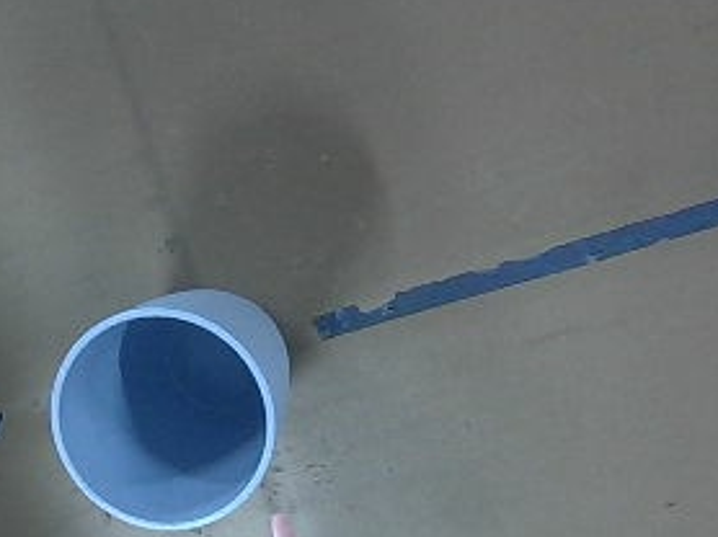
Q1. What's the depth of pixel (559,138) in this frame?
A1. ~477 millimetres

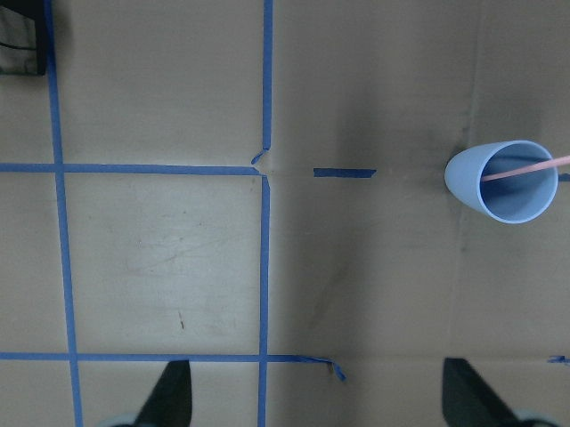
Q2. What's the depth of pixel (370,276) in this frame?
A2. ~513 millimetres

